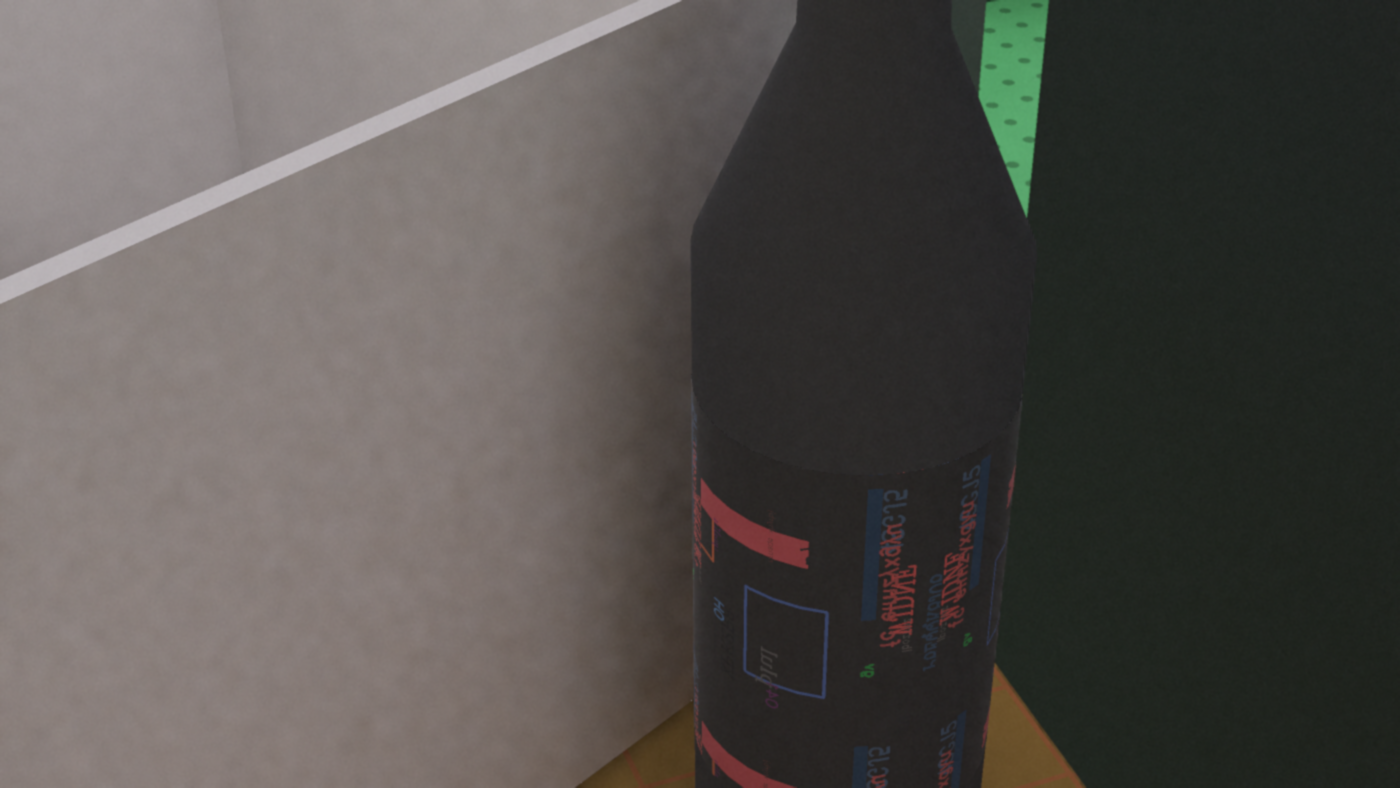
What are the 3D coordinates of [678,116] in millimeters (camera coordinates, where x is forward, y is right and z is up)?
(486, -5, 66)

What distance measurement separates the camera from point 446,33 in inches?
23.79

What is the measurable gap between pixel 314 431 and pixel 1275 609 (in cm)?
65.3

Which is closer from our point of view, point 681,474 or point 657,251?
point 657,251

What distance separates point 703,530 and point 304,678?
0.320 ft

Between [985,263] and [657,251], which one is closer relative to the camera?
[985,263]

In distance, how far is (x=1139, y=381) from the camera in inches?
41.50

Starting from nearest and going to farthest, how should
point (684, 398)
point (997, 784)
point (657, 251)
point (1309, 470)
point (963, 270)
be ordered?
1. point (963, 270)
2. point (657, 251)
3. point (684, 398)
4. point (997, 784)
5. point (1309, 470)

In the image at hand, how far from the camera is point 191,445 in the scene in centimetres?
41.3

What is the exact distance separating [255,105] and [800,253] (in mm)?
334

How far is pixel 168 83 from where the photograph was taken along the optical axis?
686 millimetres

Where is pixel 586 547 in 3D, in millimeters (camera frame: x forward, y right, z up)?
(528, -29, -40)

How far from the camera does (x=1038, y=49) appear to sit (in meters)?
2.410

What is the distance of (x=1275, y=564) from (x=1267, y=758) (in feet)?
0.358

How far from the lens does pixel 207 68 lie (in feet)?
2.280

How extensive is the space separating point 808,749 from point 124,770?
15.8cm

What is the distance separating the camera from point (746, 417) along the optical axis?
0.445m

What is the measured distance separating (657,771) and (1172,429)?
528 mm

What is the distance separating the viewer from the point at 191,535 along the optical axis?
423 millimetres

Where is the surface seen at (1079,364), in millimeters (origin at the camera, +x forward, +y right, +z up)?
(1112, 206, 16)

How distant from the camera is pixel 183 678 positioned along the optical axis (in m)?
0.438

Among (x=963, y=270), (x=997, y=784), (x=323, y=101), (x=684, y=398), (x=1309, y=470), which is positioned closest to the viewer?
(x=963, y=270)

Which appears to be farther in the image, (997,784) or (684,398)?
(997,784)
